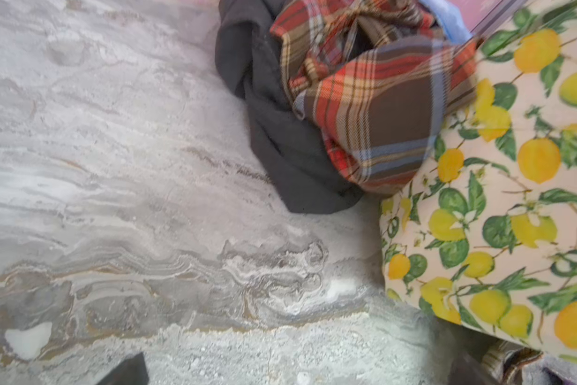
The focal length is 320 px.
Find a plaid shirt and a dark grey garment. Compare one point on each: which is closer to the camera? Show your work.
Plaid shirt: pixel (377, 99), depth ≈ 23.0 cm
Dark grey garment: pixel (314, 189), depth ≈ 29.9 cm
Compare the depths: 23.0 < 29.9
Answer: plaid shirt
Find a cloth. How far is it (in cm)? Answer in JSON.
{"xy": [567, 223], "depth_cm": 18.6}
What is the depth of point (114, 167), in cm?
25.0
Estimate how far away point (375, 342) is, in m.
0.28
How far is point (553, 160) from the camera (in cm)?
19.2
